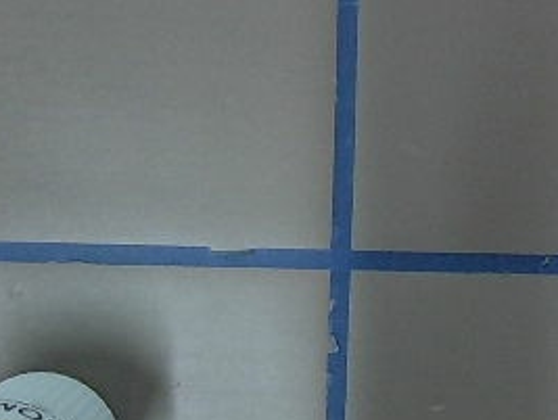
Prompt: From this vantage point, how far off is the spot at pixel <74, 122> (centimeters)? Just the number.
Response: 48.0

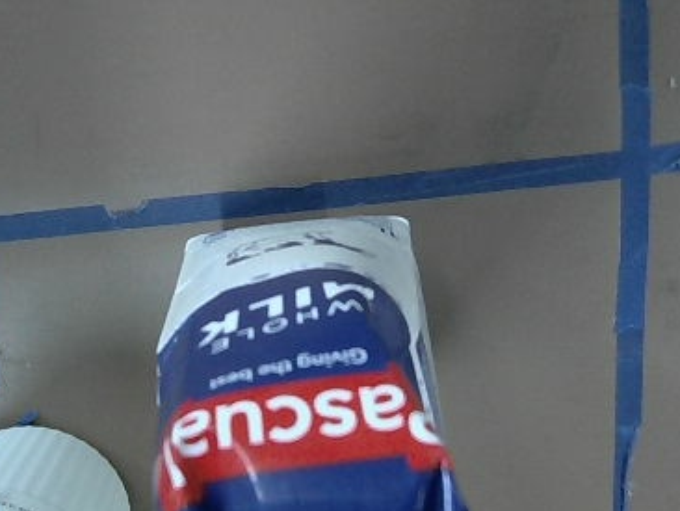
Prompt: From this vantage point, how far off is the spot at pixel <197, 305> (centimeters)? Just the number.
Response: 19.2

